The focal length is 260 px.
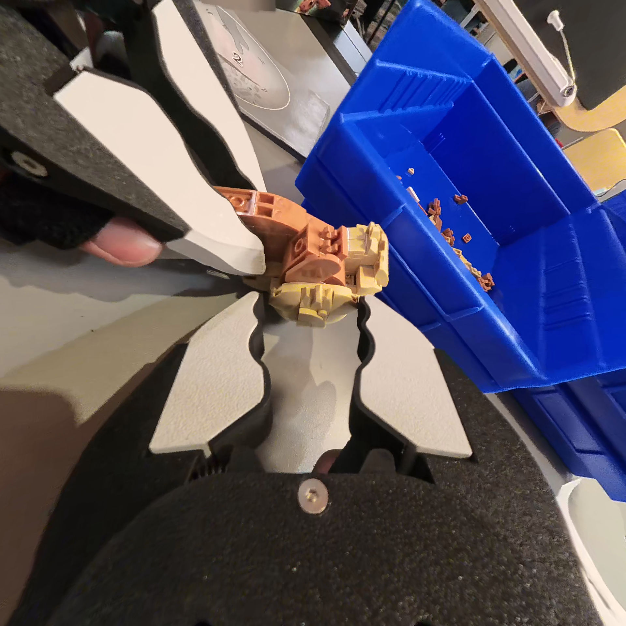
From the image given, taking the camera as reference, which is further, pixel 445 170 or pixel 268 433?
pixel 445 170

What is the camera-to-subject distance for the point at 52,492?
0.091 metres

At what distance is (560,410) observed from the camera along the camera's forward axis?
24.7 centimetres

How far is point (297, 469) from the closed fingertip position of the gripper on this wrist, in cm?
9.2

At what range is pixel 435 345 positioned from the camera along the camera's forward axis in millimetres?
189

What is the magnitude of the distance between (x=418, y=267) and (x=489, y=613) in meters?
0.153

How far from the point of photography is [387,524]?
4.7 cm

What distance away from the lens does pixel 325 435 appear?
154mm

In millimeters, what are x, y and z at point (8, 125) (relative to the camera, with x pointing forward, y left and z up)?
(52, 60, 37)

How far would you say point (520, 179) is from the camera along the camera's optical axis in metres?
0.326

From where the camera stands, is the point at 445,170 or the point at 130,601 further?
the point at 445,170

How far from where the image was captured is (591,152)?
46.81 inches

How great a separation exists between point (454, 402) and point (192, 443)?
0.069 meters

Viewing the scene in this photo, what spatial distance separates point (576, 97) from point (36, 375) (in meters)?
0.606

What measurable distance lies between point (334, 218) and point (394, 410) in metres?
0.144

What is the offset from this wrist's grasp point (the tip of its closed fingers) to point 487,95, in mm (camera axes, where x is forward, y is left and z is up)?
(162, -204, 245)

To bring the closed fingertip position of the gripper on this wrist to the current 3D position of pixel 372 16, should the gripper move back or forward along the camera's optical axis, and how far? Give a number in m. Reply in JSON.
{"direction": "forward", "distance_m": 2.871}

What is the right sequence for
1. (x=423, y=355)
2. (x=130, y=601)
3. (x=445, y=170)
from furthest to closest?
1. (x=445, y=170)
2. (x=423, y=355)
3. (x=130, y=601)

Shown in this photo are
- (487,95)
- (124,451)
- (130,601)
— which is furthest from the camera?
(487,95)

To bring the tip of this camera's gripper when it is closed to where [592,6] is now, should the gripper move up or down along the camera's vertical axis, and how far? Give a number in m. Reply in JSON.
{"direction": "up", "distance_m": 0.355}

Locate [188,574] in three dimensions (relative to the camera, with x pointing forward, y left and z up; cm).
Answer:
(4.0, 1.9, -4.0)

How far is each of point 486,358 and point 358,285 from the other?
0.343 feet

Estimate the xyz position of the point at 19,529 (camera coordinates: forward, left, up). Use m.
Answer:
(0.085, 0.095, -0.070)

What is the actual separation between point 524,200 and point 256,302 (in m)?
0.392

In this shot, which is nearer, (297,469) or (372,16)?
(297,469)

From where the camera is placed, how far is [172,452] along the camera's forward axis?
0.060 meters

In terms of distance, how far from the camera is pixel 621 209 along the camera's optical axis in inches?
11.74
